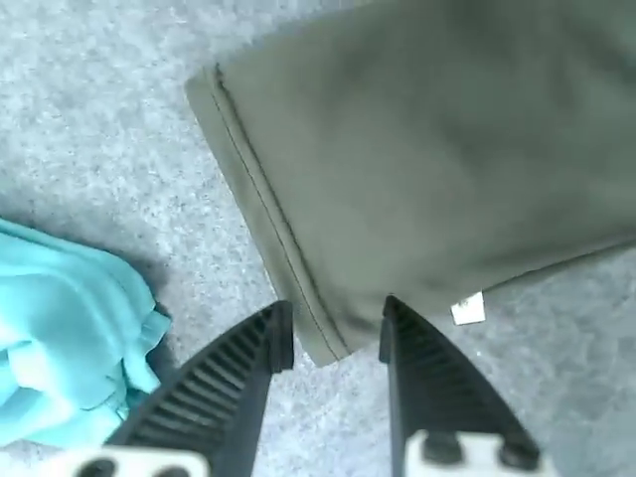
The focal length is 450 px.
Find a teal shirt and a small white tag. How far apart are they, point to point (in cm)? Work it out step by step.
Teal shirt: at (60, 328), depth ≈ 19.5 cm
Small white tag: at (467, 310), depth ≈ 23.5 cm
Gap in the image plane ≈ 19.0 cm
Depth gap = 23.5 − 19.5 = 4.0 cm
Distance = √(gap in the image plane² + depth gap²) = √(19.0² + 4.0²) = 19.4 cm
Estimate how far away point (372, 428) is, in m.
0.254
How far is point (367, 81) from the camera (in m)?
0.217
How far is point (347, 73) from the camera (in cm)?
21.7
